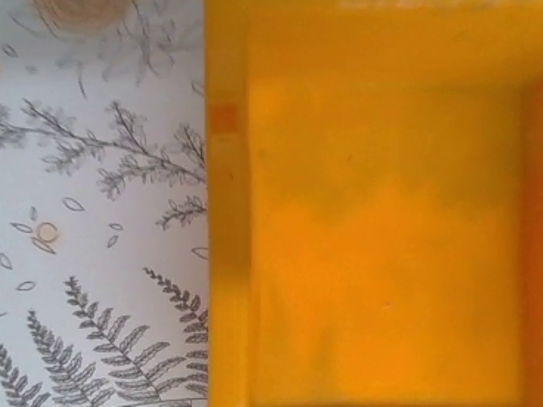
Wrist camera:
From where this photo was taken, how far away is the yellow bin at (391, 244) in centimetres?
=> Approx. 21.1 centimetres.
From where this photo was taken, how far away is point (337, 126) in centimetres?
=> Approx. 21.0 centimetres.
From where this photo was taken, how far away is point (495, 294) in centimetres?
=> Approx. 21.2 centimetres.
